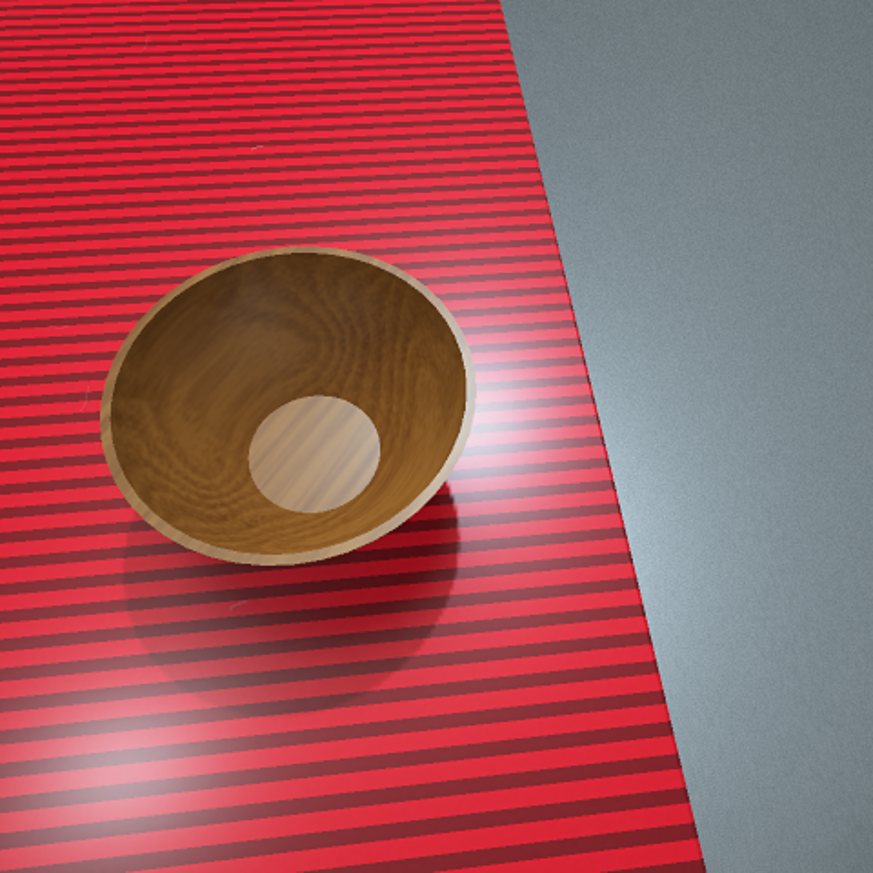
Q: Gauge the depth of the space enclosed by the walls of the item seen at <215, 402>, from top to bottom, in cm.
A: 5.4cm
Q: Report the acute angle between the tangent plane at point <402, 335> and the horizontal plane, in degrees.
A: 58°
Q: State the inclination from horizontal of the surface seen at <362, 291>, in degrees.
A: 63°
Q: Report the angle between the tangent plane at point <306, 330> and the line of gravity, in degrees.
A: 36°
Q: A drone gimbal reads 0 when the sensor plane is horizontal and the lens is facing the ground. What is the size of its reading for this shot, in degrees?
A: 28°
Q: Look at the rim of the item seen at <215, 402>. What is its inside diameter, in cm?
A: 12.8cm
